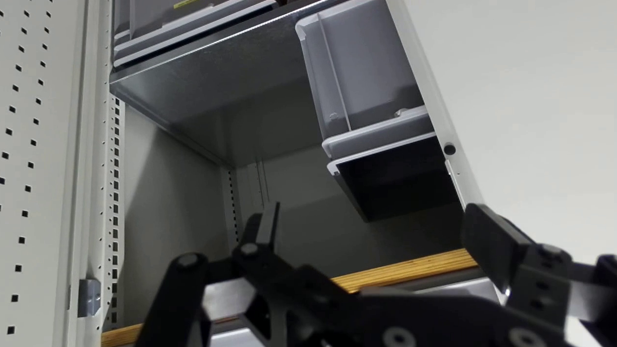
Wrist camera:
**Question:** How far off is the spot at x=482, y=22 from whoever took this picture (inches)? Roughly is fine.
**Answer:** 19 in.

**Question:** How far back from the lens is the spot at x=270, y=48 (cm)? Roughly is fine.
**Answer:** 72 cm.

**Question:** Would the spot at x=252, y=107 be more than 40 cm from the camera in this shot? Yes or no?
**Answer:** Yes.

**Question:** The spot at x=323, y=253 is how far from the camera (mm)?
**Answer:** 1083 mm.

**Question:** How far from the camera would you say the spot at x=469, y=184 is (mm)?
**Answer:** 430 mm.

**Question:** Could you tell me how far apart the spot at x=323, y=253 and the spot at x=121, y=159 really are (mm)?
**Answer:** 654 mm.

